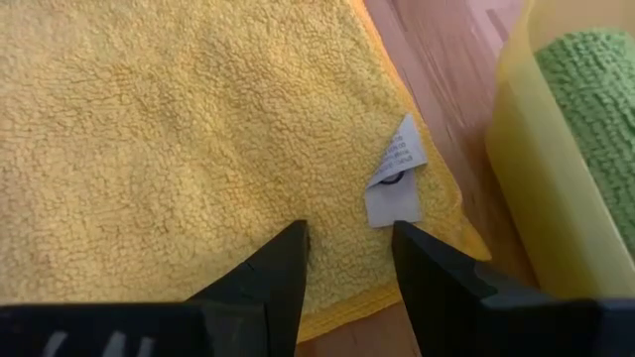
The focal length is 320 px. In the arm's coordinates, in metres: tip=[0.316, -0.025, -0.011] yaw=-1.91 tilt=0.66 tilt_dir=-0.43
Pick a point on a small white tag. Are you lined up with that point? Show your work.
Small white tag: at (395, 179)
Going straight down, the gripper lands at: (353, 234)
Gap right in the image ~ 0.014 m
Gap up in the image ~ 0.018 m
Image right, in the arm's axes = (cos(yaw), sin(yaw)) = (cos(-1.91), sin(-1.91)) = (-0.333, -0.943)
Image up, in the arm's axes = (-sin(yaw), cos(yaw)) = (0.943, -0.333)
Move = gap right * image right + gap up * image up = 0.014 * (-0.333, -0.943) + 0.018 * (0.943, -0.333) = (0.012, -0.019) m
New position = tip + move = (0.316, -0.025) + (0.012, -0.019) = (0.328, -0.044) m
Distance to move = sqrt(0.012**2 + (-0.019)**2) = 0.022 m
Lined up (within 0.02 m)? 0.022 >= 0.02, so no
